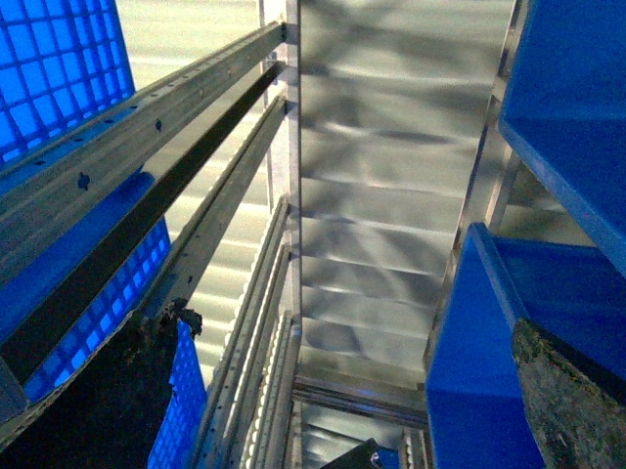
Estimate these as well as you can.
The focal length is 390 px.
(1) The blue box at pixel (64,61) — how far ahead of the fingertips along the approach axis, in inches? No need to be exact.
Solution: roughly 9 inches
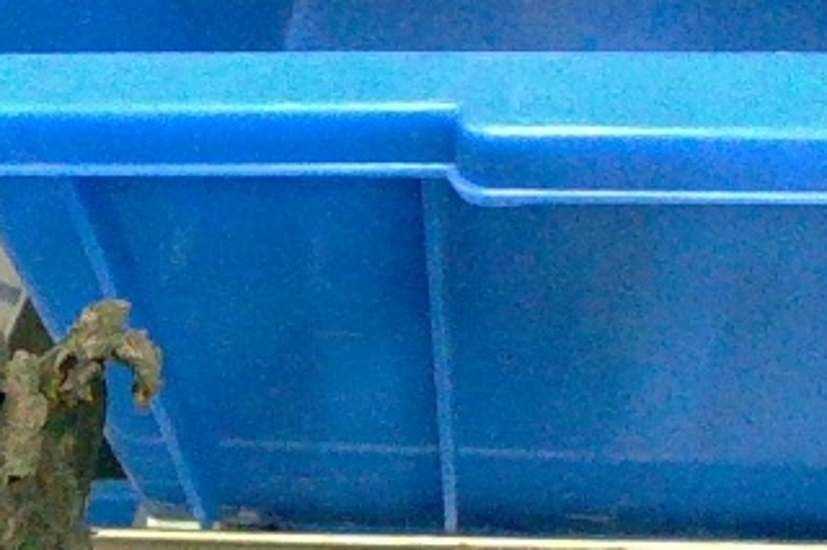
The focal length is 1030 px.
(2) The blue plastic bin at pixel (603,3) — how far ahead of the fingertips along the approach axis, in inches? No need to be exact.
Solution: roughly 16 inches
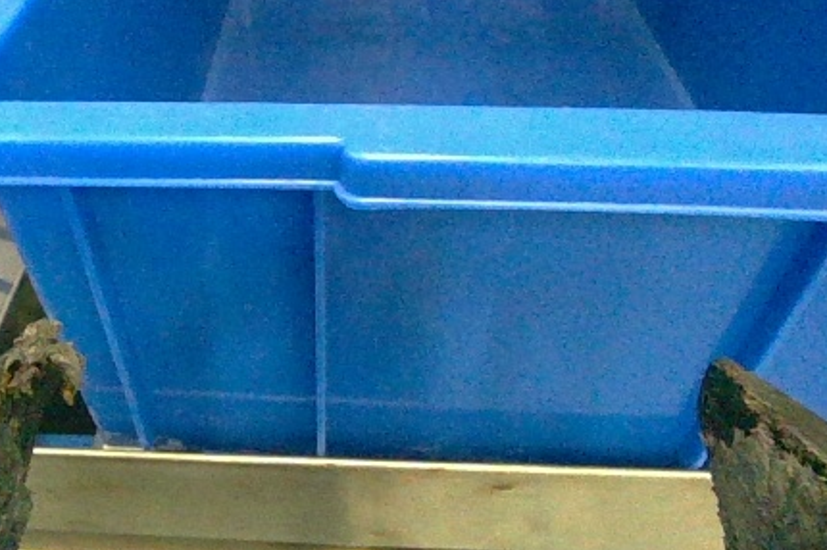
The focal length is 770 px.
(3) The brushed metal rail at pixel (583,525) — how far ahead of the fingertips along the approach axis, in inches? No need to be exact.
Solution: roughly 4 inches
